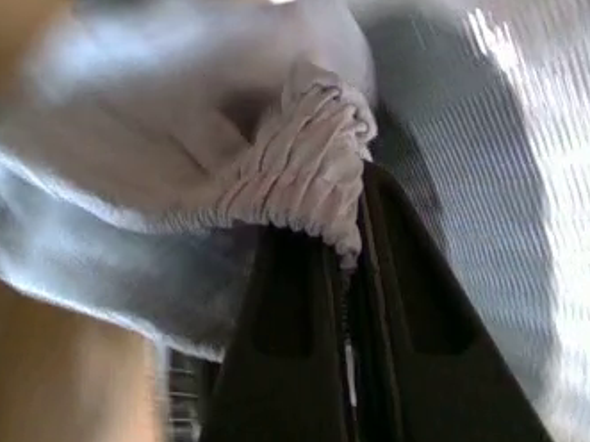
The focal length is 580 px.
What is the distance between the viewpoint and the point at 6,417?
65.4 centimetres

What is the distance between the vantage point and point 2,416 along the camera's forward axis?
0.652 meters

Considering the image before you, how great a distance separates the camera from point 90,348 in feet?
2.190

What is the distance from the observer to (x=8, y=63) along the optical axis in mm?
604

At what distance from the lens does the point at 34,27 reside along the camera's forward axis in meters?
0.606
